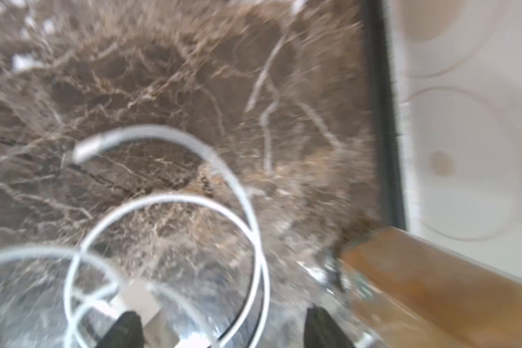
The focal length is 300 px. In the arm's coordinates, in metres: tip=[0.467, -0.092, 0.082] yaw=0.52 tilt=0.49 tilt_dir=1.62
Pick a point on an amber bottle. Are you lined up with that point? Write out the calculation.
Amber bottle: pixel (445, 297)
Where the gripper would land: (195, 252)
Error right in the picture: about 0.091 m
Error up in the picture: about -0.002 m
Picture right, in the arm's axes = (cos(yaw), sin(yaw)) = (cos(0.52), sin(0.52)) = (0.868, 0.497)
Picture up, in the arm's axes = (-sin(yaw), cos(yaw)) = (-0.497, 0.868)
Move = error right * picture right + error up * picture up = 0.091 * (0.868, 0.497) + (-0.002) * (-0.497, 0.868) = (0.080, 0.043) m
Goal = tip + move = (0.467, -0.092) + (0.080, 0.043) = (0.547, -0.049) m
Distance to move = sqrt(0.080^2 + 0.043^2) = 0.091 m
Lined up (within 0.02 m)? 0.091 >= 0.02, so no
